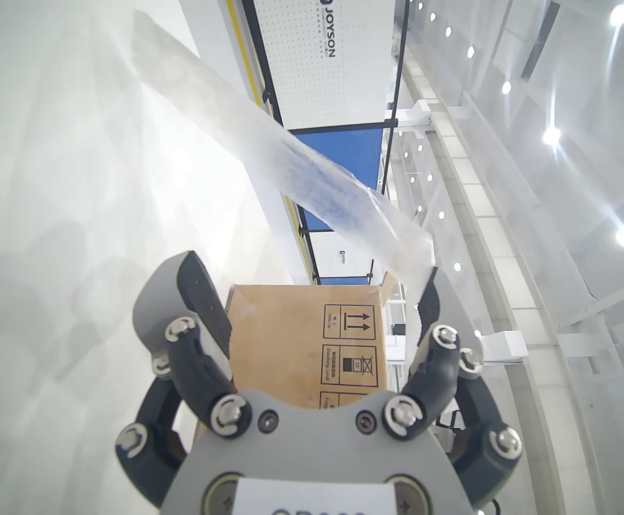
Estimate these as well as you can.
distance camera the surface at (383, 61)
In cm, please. 166.3 cm.
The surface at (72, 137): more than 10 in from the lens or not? No.
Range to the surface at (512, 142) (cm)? 497.9 cm.
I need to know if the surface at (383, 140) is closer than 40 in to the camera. No.
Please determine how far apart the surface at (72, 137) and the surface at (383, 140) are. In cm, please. 262.5 cm.
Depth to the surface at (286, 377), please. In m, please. 0.201 m.
